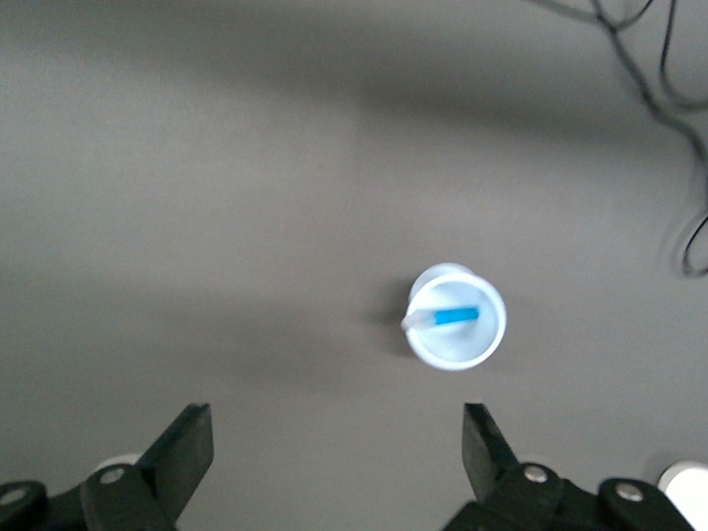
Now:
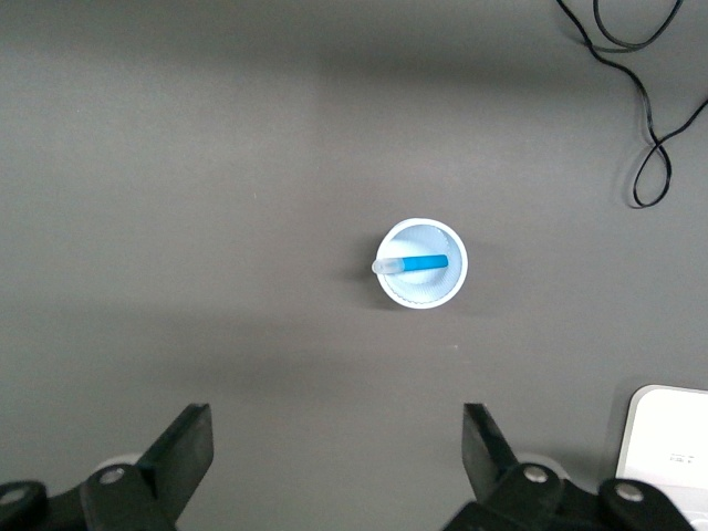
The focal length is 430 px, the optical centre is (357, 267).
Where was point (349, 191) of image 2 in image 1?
[381, 230]
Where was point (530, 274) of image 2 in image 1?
[564, 334]
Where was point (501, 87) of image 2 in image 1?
[552, 137]
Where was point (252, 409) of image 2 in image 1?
[258, 447]
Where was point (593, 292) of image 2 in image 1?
[630, 359]
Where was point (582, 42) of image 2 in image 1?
[641, 98]
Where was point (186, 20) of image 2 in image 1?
[228, 39]
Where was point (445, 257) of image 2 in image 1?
[477, 308]
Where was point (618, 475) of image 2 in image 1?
out of view
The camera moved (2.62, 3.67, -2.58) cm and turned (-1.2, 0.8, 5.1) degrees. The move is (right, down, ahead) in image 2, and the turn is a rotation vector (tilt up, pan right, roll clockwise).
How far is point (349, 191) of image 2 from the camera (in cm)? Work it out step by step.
Match in image 1: (381, 230)
Lens distortion: small
Without the rotation = (381, 230) rotated by (1.2, -0.8, -5.1) degrees = (371, 219)
Parallax in y = 219 - 191 = 28 px
Pixels from centre = 219 - 267 = -48 px
Depth = (focal length * move down - pixels from centre * move ahead) / parallax = (430 * 3.67 - (-48) * (-2.58)) / 28 = (1578.1 - 123.84) / 28 = 1454.26 / 28 = 51.9 cm
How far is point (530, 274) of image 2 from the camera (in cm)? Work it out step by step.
Match in image 1: (564, 334)
Lens distortion: small
Without the rotation = (564, 334) rotated by (1.2, -0.8, -5.1) degrees = (561, 306)
Parallax in y = 306 - 274 = 32 px
Pixels from centre = 306 - 267 = 39 px
Depth = (focal length * move down - pixels from centre * move ahead) / parallax = (430 * 3.67 - 39 * (-2.58)) / 32 = (1578.1 - (-100.62)) / 32 = 1678.72 / 32 = 52.5 cm
